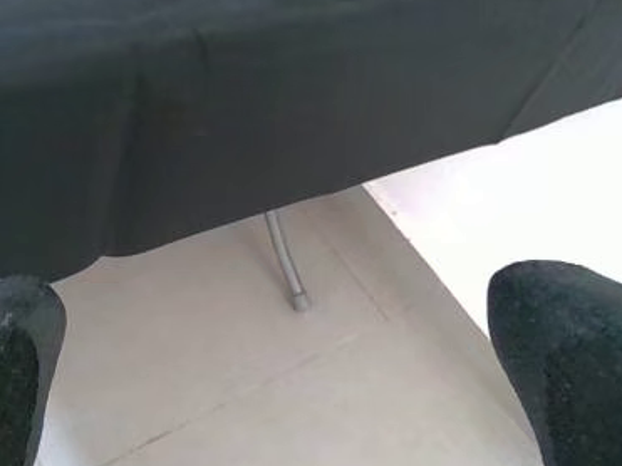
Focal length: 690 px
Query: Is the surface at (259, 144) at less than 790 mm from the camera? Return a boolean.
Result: True
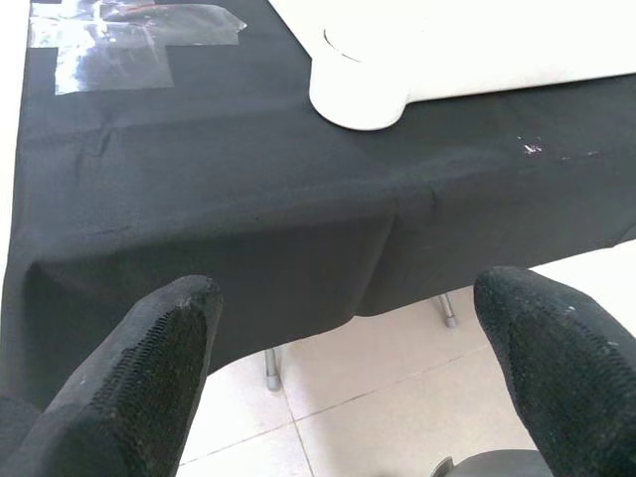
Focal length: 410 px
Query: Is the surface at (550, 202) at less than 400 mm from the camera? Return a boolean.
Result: True
